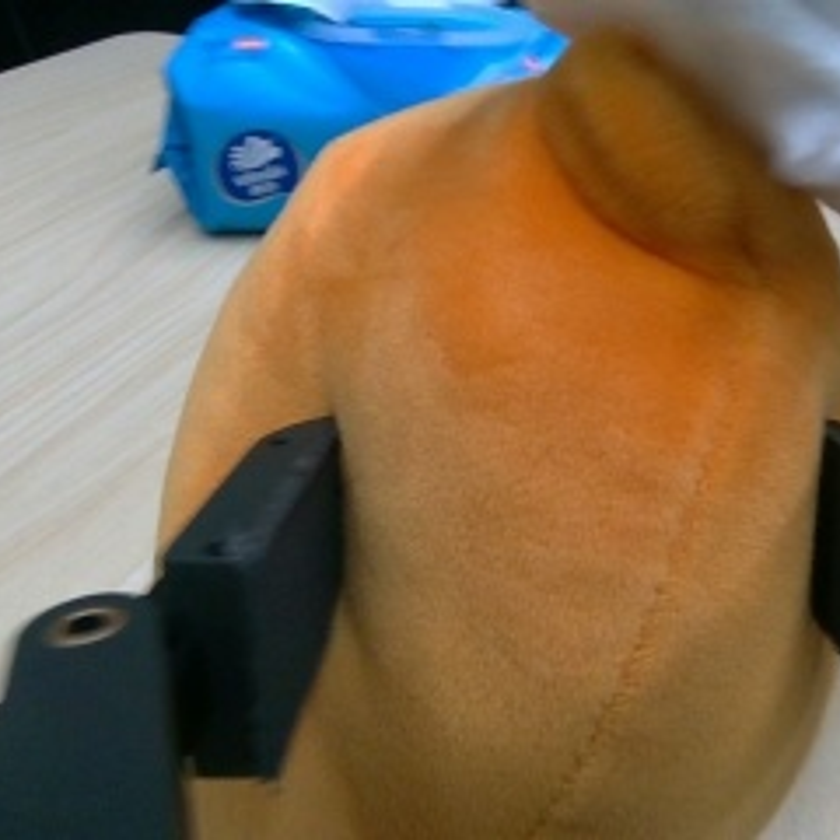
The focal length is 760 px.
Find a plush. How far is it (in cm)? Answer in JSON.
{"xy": [544, 288], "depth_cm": 8.3}
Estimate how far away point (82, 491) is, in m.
0.213
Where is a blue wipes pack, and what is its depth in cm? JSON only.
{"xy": [285, 75], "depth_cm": 28.8}
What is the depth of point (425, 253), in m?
0.088
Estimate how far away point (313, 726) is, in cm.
9.2
